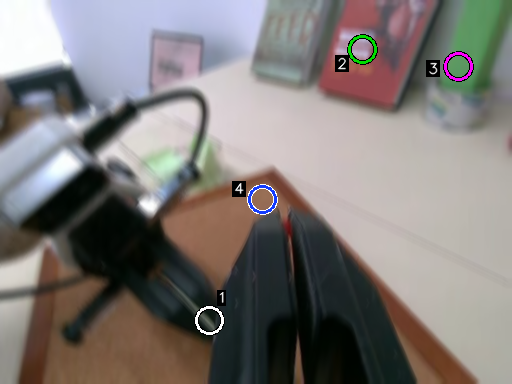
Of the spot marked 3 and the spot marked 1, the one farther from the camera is the spot marked 3.
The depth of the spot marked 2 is 0.558 meters.
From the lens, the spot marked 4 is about 0.376 meters away.
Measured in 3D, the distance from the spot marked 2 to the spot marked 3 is 0.167 meters.
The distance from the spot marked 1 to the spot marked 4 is 0.229 meters.
